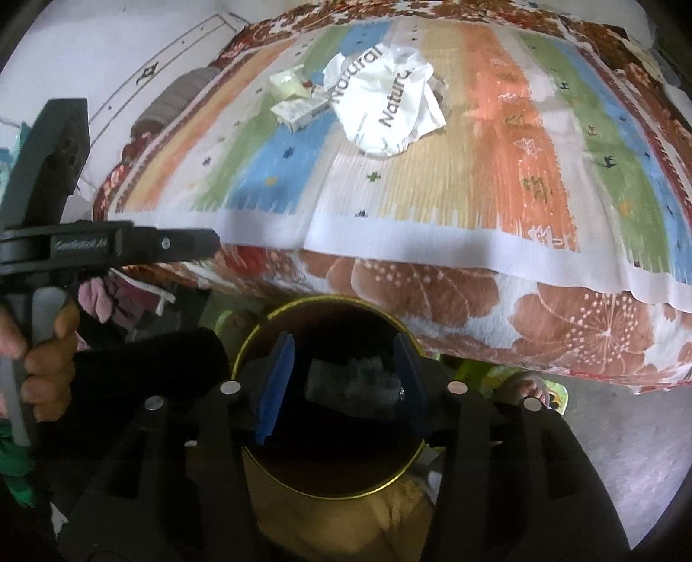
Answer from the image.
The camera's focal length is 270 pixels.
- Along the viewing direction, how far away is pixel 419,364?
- about 9.8 centimetres
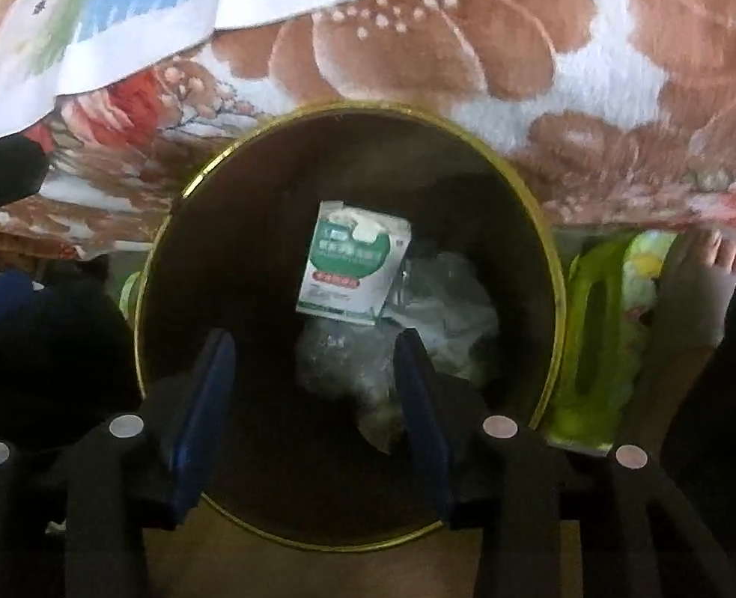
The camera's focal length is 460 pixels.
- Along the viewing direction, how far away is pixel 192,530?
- about 28.2 centimetres
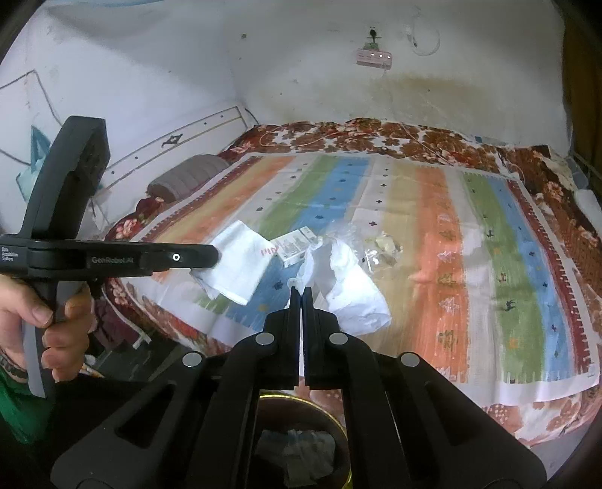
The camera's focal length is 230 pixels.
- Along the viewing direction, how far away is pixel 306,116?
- about 128.5 centimetres
